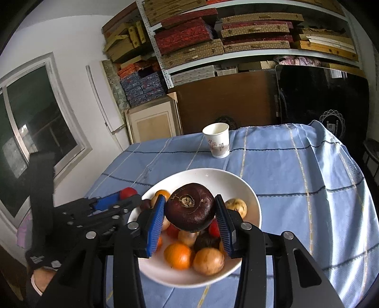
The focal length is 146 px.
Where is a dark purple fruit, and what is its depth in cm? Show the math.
Location: (190, 210)
Edges: (172, 193), (211, 222)
Size in pixels = √((211 − 172)² + (222 − 193)²) = 49 px
Physical size ≈ 3.9 cm
Distance from the camera = focal length × physical size ÷ size in pixels = 146 × 3.9 ÷ 49 = 11.6 cm
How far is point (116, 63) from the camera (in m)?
1.245
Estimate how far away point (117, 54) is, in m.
1.121
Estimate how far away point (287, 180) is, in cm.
27.1
